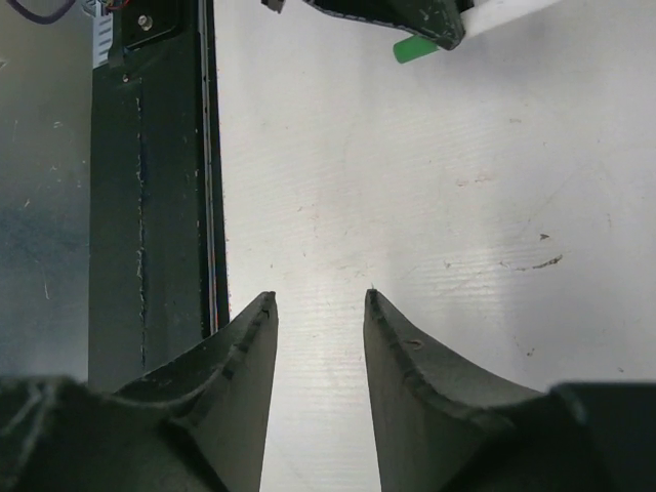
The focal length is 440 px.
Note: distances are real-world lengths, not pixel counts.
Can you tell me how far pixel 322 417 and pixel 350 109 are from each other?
0.227 m

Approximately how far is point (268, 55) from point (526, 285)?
0.884ft

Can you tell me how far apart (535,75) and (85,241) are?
1.339ft

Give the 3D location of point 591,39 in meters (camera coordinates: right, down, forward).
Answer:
(0.165, -0.129, 0.277)

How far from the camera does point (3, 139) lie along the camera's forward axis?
1.639ft

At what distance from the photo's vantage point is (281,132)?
35.5 centimetres

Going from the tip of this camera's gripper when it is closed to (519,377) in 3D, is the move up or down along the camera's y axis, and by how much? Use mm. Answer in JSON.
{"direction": "down", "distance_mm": 61}

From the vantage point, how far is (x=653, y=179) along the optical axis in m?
0.255

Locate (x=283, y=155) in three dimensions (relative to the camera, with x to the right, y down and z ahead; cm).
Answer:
(-3.5, -7.2, 35.1)

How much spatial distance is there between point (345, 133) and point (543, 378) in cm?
21.2

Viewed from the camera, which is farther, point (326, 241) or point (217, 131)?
point (217, 131)

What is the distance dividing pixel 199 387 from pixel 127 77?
440mm

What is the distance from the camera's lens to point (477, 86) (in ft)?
0.986

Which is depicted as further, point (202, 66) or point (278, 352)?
point (202, 66)

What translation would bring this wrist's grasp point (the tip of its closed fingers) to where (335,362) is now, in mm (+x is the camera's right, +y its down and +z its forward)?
(8, 63, 164)

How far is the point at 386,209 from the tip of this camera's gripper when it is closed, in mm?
176

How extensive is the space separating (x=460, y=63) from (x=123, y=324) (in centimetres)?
34.9

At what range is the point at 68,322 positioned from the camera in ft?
1.382

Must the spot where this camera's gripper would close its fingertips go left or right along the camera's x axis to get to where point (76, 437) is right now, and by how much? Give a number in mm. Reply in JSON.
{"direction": "left", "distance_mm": 16}

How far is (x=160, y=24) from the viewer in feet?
1.366

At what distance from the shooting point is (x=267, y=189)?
353mm

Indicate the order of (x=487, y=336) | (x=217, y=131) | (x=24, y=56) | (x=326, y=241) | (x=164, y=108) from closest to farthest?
(x=487, y=336), (x=326, y=241), (x=217, y=131), (x=164, y=108), (x=24, y=56)

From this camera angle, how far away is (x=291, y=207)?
1.124 feet

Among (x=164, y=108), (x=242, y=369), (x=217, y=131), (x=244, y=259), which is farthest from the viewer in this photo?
(x=164, y=108)

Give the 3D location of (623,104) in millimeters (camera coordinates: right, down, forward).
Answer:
(178, -85, 266)

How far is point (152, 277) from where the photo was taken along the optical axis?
0.387m

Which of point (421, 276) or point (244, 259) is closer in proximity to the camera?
point (421, 276)
